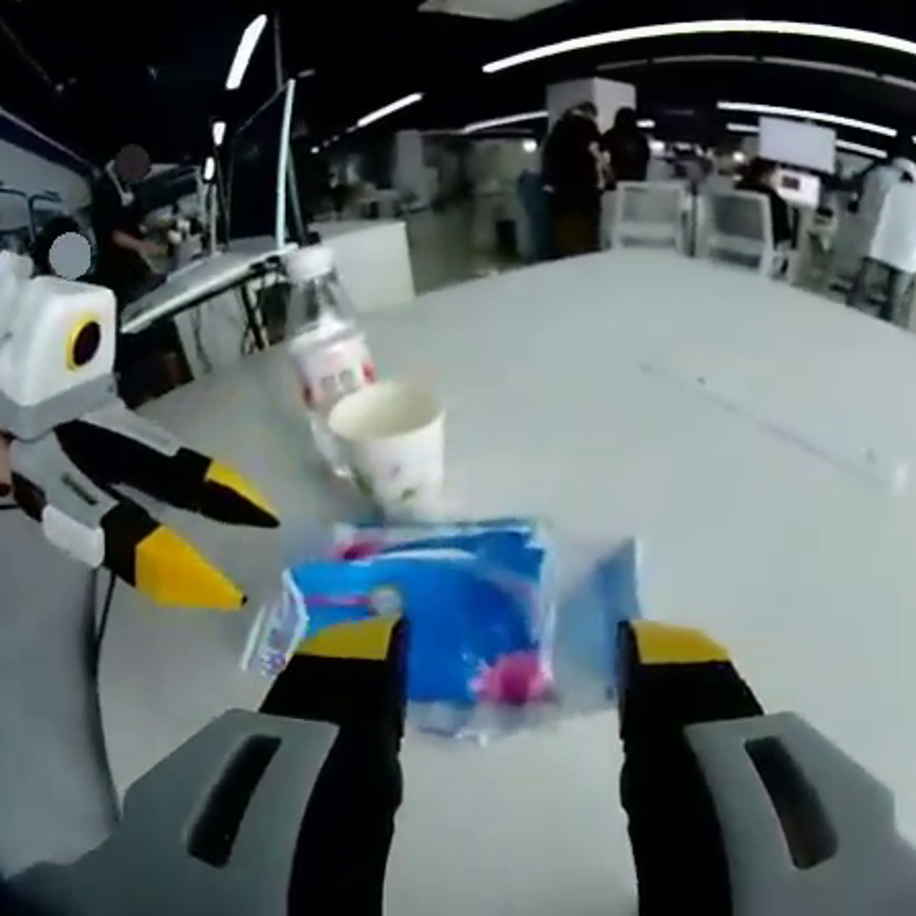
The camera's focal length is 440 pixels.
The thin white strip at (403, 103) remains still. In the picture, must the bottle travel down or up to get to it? Up
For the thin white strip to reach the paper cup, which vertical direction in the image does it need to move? Down
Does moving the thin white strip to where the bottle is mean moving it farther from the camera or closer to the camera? Closer
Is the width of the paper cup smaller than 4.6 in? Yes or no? Yes
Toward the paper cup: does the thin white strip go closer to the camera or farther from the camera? Closer
